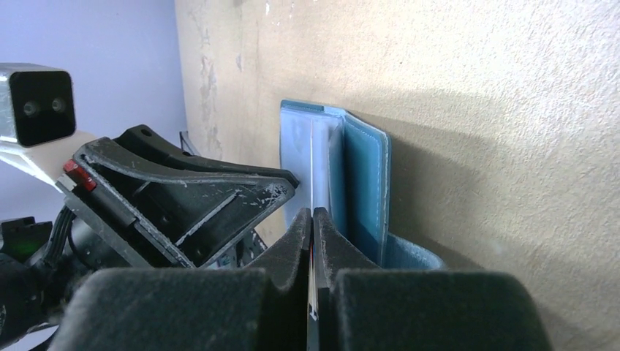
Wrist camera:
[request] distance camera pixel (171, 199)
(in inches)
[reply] Approx. 7.7 inches
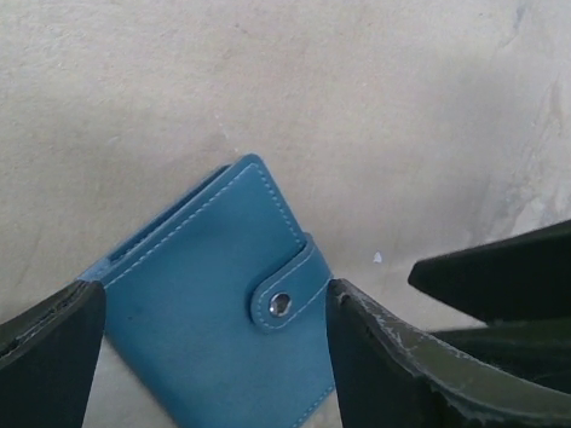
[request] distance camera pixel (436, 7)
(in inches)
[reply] Approx. 10.1 inches
